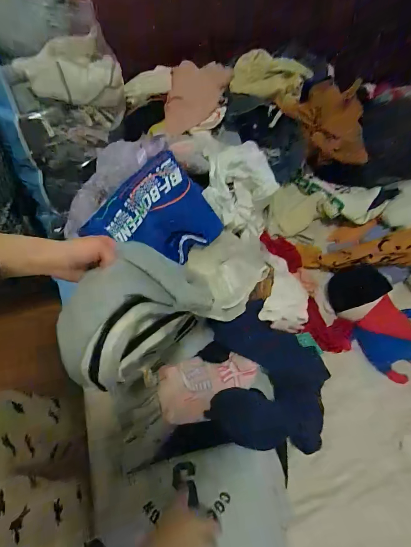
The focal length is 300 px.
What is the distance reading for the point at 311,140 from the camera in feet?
3.02

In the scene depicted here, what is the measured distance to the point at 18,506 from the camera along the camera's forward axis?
0.42 m

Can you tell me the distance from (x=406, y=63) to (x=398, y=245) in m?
0.49

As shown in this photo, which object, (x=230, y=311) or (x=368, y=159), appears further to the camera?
(x=368, y=159)

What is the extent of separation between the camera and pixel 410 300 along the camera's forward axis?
34.69 inches

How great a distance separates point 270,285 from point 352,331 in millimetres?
275

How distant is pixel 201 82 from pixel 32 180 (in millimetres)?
582

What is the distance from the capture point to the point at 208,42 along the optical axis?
2.814 feet

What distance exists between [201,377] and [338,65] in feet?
3.02

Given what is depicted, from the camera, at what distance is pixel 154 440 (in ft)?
2.15

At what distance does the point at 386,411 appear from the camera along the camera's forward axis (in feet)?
2.46

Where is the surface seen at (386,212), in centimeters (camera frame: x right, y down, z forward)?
(55.1, -18.8, 92.8)

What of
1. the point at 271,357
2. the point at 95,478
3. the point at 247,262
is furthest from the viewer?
the point at 247,262

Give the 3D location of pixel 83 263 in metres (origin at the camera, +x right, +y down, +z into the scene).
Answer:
(-0.173, -0.015, 0.420)

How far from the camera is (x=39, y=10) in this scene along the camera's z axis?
0.67 m

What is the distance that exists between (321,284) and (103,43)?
0.85m

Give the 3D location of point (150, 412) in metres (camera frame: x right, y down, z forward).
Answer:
(-0.125, 0.315, 0.680)

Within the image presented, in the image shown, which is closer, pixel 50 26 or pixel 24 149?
pixel 50 26

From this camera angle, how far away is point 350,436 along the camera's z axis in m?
0.73

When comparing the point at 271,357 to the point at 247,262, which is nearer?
the point at 271,357

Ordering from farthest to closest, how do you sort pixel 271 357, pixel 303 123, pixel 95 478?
pixel 303 123 → pixel 271 357 → pixel 95 478

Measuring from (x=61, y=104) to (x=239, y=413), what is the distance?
847 millimetres

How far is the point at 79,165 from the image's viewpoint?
0.81m
